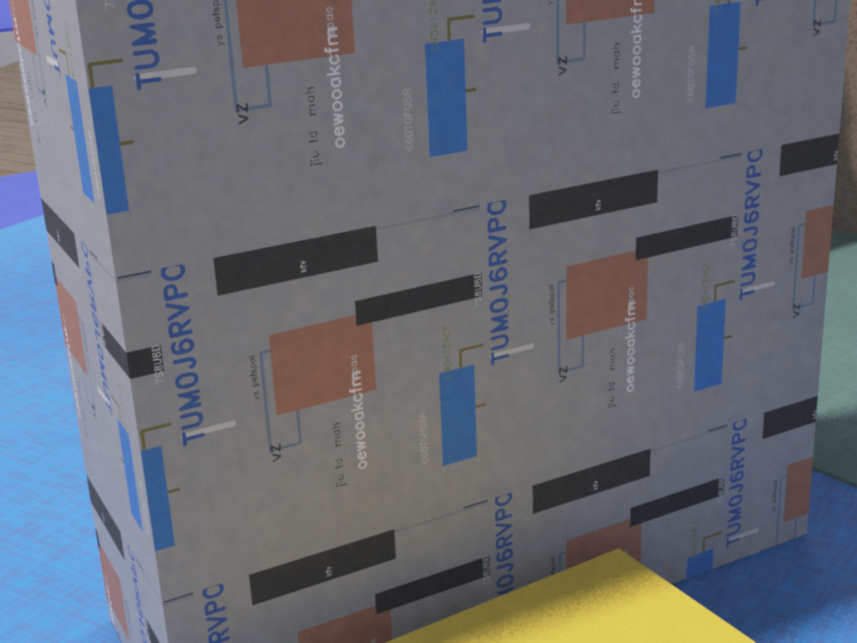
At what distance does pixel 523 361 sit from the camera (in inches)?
10.56

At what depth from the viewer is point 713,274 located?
0.940 feet

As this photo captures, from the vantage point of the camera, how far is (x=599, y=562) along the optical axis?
276 millimetres

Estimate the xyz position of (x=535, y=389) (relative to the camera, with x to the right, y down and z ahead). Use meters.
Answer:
(0.023, 0.015, 0.272)

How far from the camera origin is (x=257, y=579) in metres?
0.254

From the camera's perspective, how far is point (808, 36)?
0.277 meters

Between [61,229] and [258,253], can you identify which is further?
[61,229]

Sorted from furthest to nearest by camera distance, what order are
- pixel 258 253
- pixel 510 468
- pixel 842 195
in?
pixel 842 195, pixel 510 468, pixel 258 253

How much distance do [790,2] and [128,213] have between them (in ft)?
0.493

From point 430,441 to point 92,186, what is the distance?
0.088 meters

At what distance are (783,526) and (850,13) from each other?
0.280 metres

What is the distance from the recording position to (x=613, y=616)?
25.8 cm

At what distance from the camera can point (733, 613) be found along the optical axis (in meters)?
0.302

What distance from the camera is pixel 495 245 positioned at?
256mm

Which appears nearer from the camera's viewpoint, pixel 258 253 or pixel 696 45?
pixel 258 253

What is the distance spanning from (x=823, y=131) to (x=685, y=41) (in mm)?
48

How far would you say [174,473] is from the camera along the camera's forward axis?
0.237m

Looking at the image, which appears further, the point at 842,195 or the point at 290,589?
the point at 842,195

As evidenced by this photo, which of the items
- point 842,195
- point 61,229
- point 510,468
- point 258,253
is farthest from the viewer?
point 842,195

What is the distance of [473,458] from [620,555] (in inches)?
1.60

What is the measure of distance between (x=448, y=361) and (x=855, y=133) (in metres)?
0.343

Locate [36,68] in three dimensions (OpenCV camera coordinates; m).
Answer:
(-0.076, -0.049, 0.243)

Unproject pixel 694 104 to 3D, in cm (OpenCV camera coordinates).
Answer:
(5.7, -4.6, 26.8)
